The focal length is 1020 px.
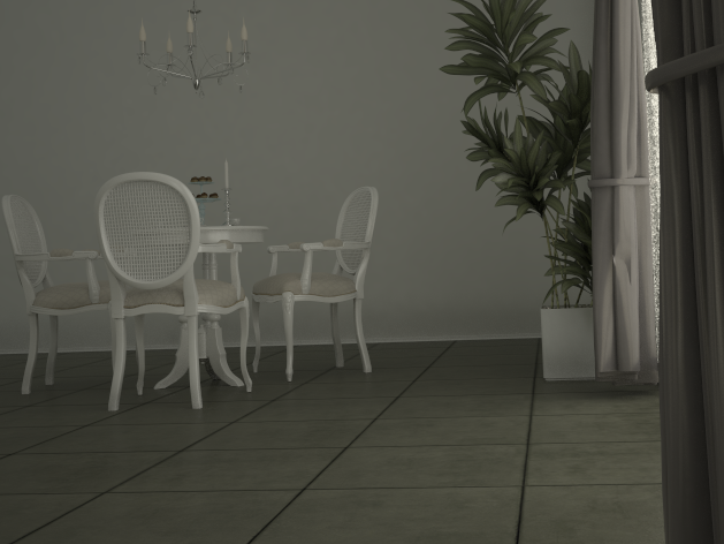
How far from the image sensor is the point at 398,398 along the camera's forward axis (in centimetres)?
468

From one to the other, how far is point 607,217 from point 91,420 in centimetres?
237

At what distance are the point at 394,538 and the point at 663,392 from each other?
2.92 ft

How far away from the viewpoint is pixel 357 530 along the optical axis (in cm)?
247

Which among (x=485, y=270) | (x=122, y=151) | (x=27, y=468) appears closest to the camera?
(x=27, y=468)

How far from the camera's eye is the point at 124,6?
806 centimetres

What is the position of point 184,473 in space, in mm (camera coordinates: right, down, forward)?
(-544, 617, 3259)

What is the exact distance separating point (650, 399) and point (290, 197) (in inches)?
163

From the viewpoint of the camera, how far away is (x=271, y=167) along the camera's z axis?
25.8ft

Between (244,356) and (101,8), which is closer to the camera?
(244,356)

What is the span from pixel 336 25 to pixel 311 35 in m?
0.21

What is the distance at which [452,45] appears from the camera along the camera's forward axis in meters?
4.94

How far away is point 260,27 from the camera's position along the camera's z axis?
786 cm

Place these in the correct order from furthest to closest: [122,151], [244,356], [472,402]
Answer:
[122,151] → [244,356] → [472,402]

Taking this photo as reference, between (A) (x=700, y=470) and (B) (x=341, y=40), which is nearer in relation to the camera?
(A) (x=700, y=470)

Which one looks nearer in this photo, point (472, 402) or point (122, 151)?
point (472, 402)

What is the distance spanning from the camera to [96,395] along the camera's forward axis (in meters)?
5.32

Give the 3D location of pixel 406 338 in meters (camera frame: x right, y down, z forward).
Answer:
(0.34, 0.49, 7.70)

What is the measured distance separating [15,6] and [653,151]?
232 inches

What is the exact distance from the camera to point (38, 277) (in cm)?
584

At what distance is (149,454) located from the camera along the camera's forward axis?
361 centimetres

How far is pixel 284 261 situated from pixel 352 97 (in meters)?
1.36

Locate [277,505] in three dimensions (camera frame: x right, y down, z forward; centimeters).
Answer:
(-22, 61, 277)
